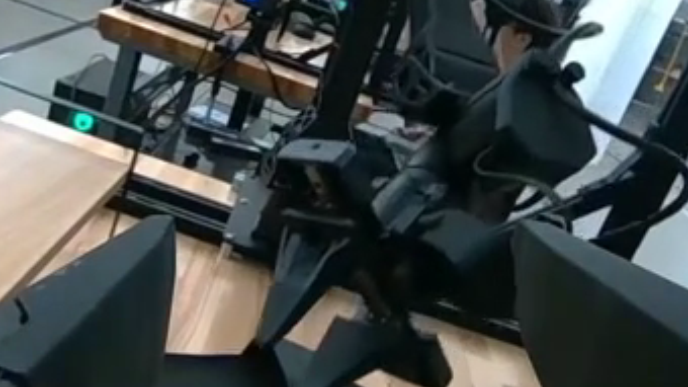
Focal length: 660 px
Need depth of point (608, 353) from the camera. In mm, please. 82 mm
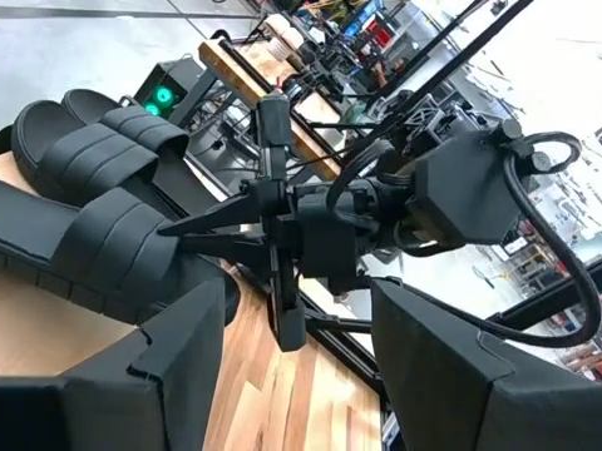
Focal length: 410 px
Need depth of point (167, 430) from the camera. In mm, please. 62 mm
